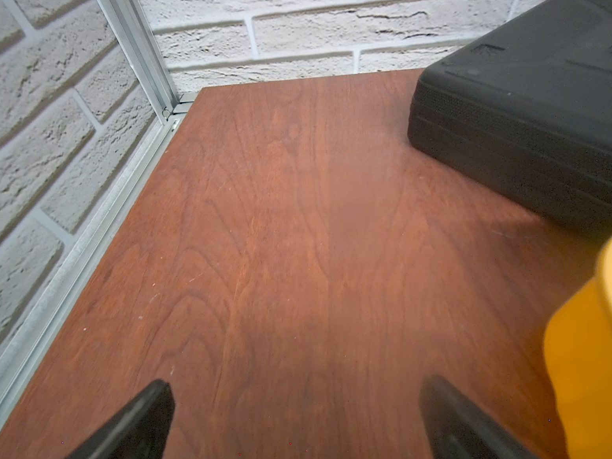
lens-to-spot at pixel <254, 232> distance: 21.7 cm.
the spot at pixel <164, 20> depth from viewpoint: 36.5 cm.
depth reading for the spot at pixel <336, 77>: 37.1 cm.
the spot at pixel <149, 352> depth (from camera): 16.5 cm.
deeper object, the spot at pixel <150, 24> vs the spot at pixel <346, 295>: The spot at pixel <150, 24>.
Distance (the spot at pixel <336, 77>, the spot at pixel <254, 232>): 26.6 cm.
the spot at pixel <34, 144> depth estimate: 24.5 cm.
